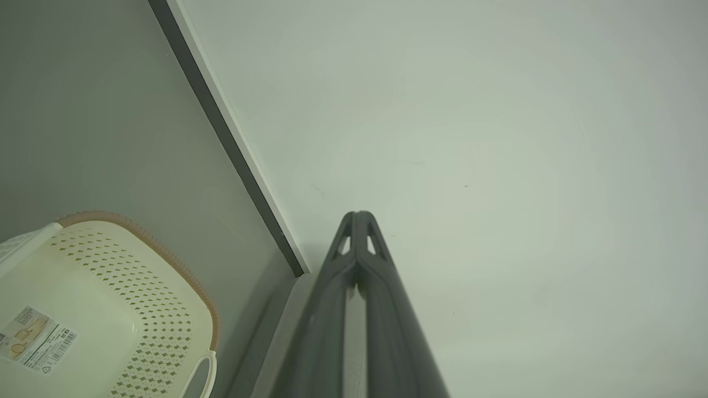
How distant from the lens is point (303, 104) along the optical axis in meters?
0.59

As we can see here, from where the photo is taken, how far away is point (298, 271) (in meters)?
0.90

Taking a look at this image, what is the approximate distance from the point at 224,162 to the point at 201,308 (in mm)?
431

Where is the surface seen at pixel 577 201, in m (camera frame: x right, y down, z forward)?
(0.539, -0.022, 0.636)

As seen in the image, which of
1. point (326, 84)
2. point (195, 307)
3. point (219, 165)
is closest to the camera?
point (195, 307)

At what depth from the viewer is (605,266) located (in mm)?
675

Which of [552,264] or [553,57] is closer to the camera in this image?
[553,57]

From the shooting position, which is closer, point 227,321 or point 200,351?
point 200,351

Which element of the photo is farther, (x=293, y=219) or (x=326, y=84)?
(x=293, y=219)

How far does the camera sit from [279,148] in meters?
0.66

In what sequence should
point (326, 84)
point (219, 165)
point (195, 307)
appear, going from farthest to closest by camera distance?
point (219, 165)
point (326, 84)
point (195, 307)

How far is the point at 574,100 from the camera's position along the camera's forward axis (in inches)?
20.37

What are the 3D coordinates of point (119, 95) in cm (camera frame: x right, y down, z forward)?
(-42.9, -21.0, 47.4)

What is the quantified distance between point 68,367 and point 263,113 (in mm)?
552

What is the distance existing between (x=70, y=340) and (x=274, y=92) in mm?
550

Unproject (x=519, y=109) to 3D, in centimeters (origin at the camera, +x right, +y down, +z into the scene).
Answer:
(33.7, -20.7, 54.4)

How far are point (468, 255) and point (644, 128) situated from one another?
0.48 meters

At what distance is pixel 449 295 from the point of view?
0.89 m

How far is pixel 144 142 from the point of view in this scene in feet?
1.69

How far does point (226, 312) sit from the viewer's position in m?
0.68

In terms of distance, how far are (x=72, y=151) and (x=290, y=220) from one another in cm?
47.8

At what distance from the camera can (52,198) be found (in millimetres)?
366

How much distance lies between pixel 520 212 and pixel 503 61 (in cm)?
36.8
